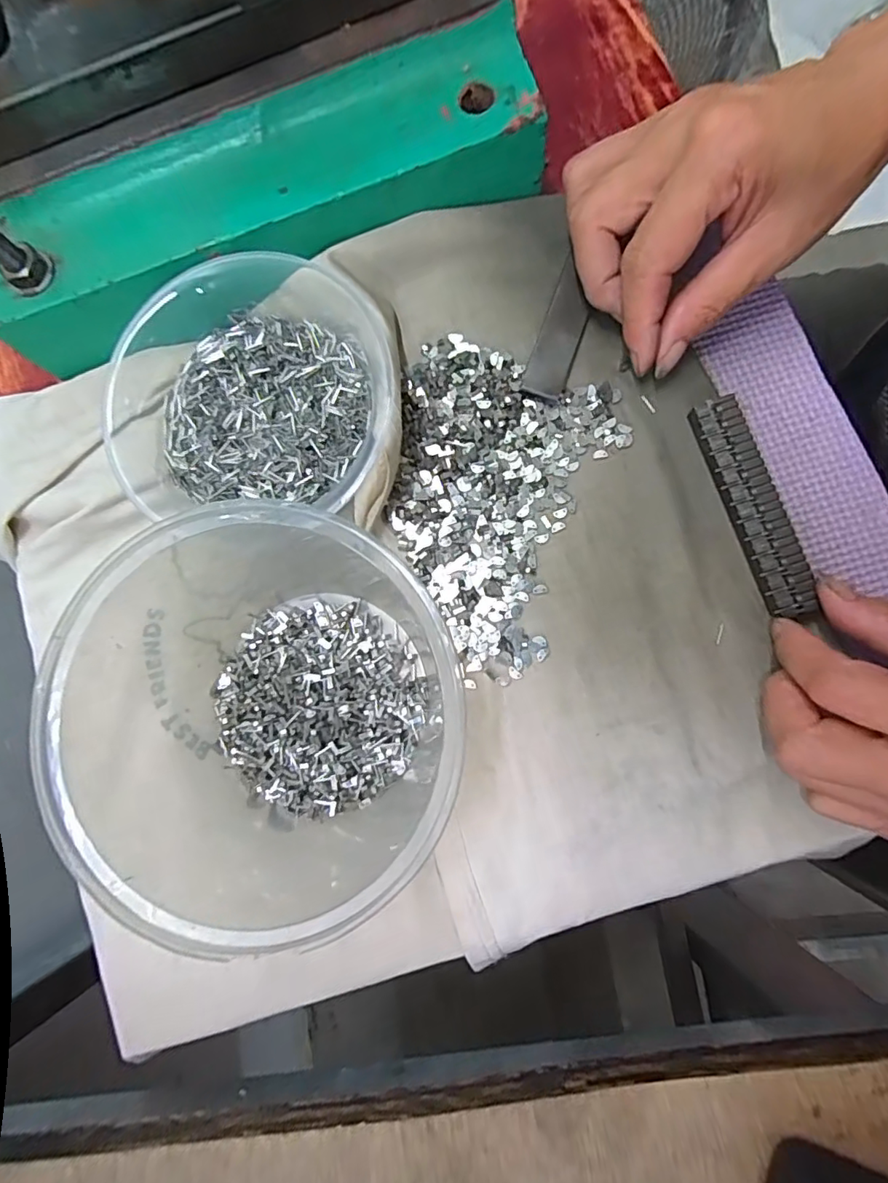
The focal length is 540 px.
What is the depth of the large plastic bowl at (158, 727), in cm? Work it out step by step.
Edges: (245, 502), (245, 954)
Physical size ≈ 17.7 cm
Size in the image = 954 − 502 = 452 px
Distance from the camera = focal length × physical size ÷ size in the image = 540 × 17.7 ÷ 452 = 21.1 cm
